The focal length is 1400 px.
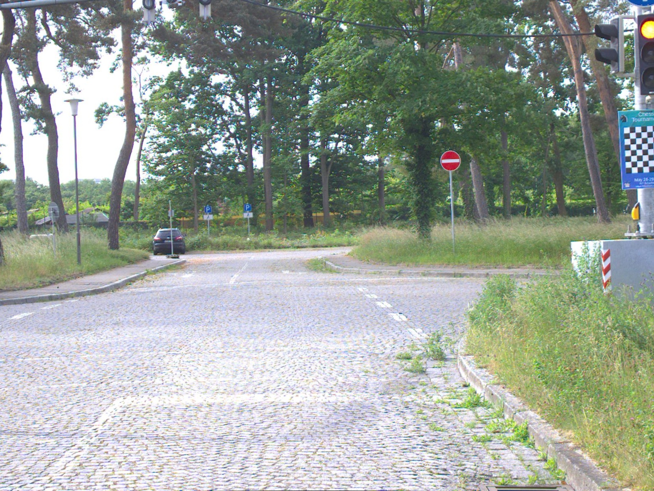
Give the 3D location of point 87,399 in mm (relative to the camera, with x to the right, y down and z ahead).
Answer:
(-2110, 1340, 12302)

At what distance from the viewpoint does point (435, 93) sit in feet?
140

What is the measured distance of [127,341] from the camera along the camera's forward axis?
18.3 metres

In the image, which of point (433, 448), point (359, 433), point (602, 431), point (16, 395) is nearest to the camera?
point (602, 431)

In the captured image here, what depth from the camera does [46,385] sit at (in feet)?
44.0

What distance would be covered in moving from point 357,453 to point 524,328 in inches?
176

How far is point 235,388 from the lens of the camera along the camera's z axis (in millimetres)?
12682

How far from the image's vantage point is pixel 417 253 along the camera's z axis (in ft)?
145

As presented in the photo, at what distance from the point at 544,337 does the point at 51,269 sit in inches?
1082

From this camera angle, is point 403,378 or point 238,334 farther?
point 238,334

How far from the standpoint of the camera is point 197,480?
8318mm

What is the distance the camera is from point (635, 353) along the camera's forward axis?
427 inches

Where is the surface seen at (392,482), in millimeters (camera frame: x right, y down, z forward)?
(381, 1374, 8203)

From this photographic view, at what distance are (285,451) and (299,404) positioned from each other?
93.9 inches

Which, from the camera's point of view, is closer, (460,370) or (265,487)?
(265,487)

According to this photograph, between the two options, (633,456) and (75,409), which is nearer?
(633,456)

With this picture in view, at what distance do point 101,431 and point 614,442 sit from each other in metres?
3.78

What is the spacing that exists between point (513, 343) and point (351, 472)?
521cm

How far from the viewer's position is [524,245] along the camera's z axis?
38.4m

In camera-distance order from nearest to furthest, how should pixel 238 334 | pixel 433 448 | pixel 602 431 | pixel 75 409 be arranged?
pixel 602 431 < pixel 433 448 < pixel 75 409 < pixel 238 334

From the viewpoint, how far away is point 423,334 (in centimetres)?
1821

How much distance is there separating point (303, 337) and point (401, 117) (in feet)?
92.9

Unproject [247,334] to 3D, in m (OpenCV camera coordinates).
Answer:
(-1.05, 1.17, 18.47)
